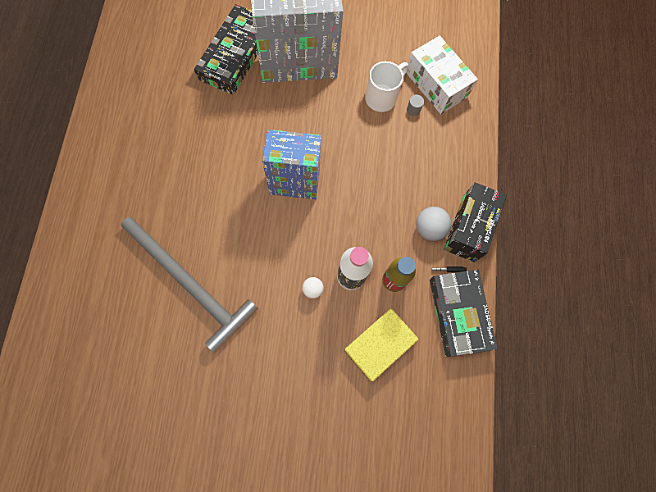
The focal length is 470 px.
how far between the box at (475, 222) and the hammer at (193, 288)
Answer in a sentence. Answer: The estimated distance from the hammer at (193, 288) to the box at (475, 222) is 535 millimeters.
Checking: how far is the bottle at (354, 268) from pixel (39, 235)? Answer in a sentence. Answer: In the real scene, the bottle at (354, 268) and pixel (39, 235) are separated by 618 millimeters, point to point.
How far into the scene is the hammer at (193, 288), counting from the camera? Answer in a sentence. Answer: The hammer at (193, 288) appears at a camera distance of 872 millimeters.
